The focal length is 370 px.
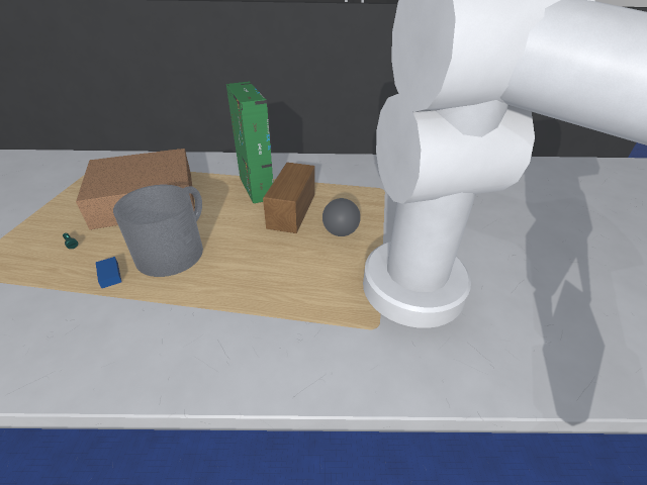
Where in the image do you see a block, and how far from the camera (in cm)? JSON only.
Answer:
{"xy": [108, 272], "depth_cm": 47.7}

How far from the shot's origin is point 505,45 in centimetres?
24.3

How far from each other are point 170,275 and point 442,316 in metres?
0.347

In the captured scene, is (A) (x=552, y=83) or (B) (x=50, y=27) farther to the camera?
(B) (x=50, y=27)

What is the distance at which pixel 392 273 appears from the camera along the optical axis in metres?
0.437

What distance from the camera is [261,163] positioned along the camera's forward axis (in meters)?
0.586

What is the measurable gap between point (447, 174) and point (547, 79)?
93mm

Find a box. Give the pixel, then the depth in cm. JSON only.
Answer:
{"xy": [251, 138], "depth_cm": 55.5}

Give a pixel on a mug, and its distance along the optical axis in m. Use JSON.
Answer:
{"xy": [163, 237], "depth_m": 0.453}

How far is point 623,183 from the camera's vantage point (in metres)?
0.697

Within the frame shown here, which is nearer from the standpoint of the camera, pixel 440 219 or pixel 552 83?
pixel 552 83

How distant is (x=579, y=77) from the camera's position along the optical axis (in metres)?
0.242

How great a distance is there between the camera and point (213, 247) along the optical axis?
1.764 feet

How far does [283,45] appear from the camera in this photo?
2.850 feet

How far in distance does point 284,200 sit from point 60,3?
75.8 centimetres

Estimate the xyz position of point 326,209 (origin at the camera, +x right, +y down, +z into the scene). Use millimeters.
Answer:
(4, -48, 537)

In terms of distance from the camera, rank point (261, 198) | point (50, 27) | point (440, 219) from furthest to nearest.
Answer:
1. point (50, 27)
2. point (261, 198)
3. point (440, 219)

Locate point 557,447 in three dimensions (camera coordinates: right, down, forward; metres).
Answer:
(0.641, 0.561, 1.016)

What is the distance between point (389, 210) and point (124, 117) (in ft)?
2.562

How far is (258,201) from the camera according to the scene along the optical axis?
0.626 metres
